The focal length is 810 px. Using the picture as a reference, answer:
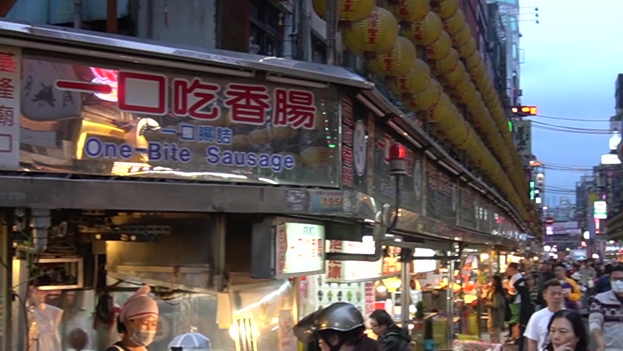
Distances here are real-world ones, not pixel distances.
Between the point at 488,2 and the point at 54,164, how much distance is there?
57491 mm

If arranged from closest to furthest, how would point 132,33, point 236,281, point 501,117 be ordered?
point 236,281 → point 132,33 → point 501,117

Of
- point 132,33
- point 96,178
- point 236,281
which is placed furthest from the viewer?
point 132,33

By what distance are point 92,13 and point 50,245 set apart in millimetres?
3053

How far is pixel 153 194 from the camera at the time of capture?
578cm

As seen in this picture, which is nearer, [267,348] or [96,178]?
[96,178]

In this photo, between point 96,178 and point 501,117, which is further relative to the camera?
point 501,117

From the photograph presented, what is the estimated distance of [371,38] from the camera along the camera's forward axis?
9.22 m

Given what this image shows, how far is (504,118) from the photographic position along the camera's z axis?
27543 mm

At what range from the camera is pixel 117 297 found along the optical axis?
7.88m

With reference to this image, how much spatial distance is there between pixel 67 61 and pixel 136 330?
1999 mm

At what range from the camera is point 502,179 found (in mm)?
24684

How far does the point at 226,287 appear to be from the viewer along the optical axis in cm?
677

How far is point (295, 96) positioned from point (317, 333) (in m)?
2.43

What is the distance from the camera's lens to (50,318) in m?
6.14

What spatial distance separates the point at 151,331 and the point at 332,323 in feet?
6.11

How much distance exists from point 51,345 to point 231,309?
154cm

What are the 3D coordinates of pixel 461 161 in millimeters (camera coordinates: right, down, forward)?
(3445, -317, 18595)

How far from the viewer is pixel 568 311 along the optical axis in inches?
214

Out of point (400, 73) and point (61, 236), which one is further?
point (400, 73)

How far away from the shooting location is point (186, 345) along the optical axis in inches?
173

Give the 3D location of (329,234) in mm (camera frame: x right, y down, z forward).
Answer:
(178, 571, 7802)

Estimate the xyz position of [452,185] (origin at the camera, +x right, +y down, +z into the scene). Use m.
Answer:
(2.86, 0.20, 16.32)
